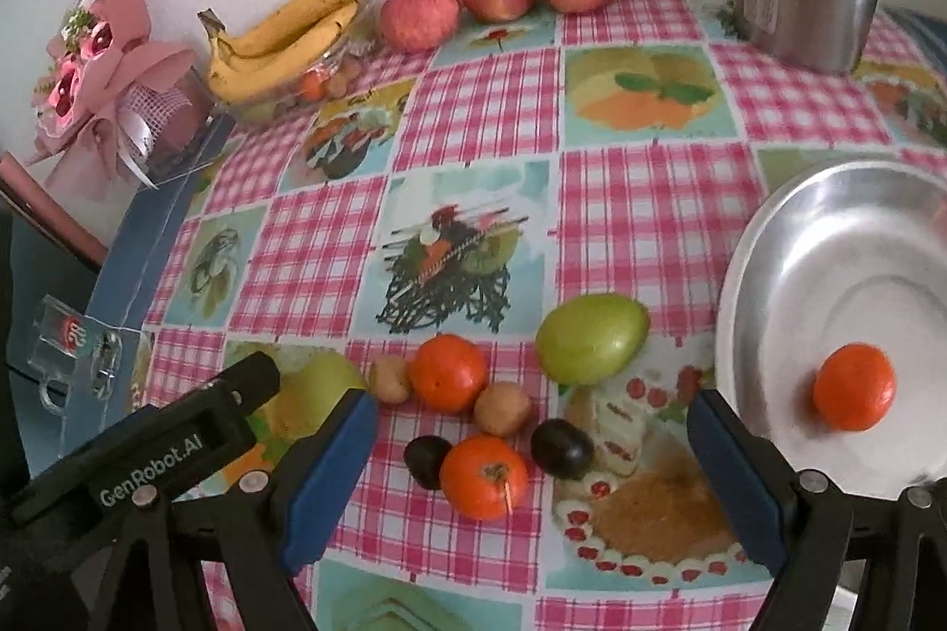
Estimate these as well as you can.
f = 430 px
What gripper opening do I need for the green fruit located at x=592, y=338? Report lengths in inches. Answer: 1.9in
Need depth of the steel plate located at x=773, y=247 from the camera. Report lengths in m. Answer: 0.182m
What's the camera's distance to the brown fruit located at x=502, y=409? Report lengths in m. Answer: 0.177m
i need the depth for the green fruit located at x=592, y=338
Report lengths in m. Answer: 0.170m
